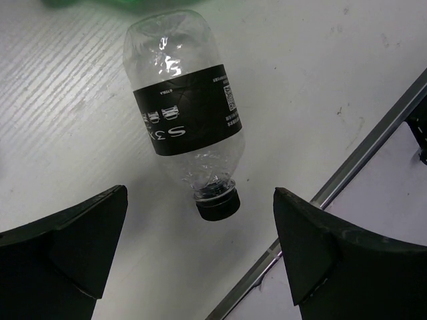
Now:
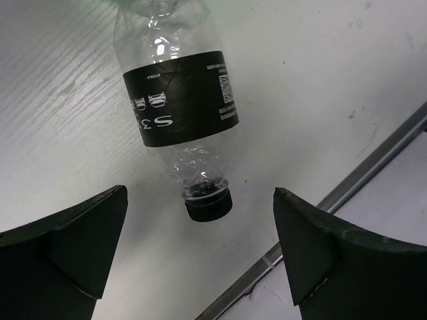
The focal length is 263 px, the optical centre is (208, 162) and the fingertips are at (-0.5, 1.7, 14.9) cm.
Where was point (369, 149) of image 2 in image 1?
[357, 140]
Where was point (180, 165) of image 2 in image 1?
[193, 170]
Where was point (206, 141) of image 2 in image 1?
[216, 147]
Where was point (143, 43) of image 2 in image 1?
[154, 63]
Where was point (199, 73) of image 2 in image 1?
[207, 86]
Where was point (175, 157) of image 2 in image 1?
[188, 163]
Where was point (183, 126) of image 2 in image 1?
[195, 135]
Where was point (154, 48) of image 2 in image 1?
[164, 66]
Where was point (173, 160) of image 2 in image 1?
[186, 166]
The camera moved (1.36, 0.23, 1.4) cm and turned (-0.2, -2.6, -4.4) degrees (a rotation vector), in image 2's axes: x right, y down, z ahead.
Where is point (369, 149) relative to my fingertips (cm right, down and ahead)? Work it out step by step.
Match in image 1: (357, 140)
Lens distortion: small
With the camera's turn undone = (357, 140) rotated by (0.2, 2.6, 4.4) degrees = (375, 151)
Parallax in x = 375 − 369 = 6 px, too small to triangulate
Depth by eye ≈ 23.7 cm
Right of the camera ≈ 14.7 cm
Down from the camera ≈ -1.2 cm
From the fingertips = (right, down, depth) − fingertips = (14.7, -1.2, 23.7) − (-0.5, 1.7, 14.9) = (15.2, -2.9, 8.8) cm
Would closing now pinch that exact spot? no
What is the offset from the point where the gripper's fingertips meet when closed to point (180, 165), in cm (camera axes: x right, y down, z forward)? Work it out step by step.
Match in image 1: (193, 170)
Lens distortion: small
With the camera's turn undone = (193, 170) rotated by (0.2, 2.6, 4.4) degrees = (204, 168)
Parallax in x = 204 − 180 = 24 px
Pixels from centre = 204 − 208 = -4 px
Depth = (focal length × move right − pixels from centre × move ahead) ÷ parallax = (263 × 1.36 − (-4) × 1.4) ÷ 24 = (357.68 − (-5.6)) ÷ 24 = 363.28 ÷ 24 = 15.1 cm
Right of the camera = (x − centre x) × depth ÷ focal length = (180 − 208) × 15.1 ÷ 263 = -1.6 cm
Down from the camera = (y − centre y) × depth ÷ focal length = (165 − 162) × 15.1 ÷ 263 = 0.2 cm
From the fingertips = (right, down, depth) − fingertips = (-1.6, 0.2, 15.1) − (-0.5, 1.7, 14.9) = (-1.1, -1.5, 0.2) cm
Would closing now pinch that exact spot? maybe
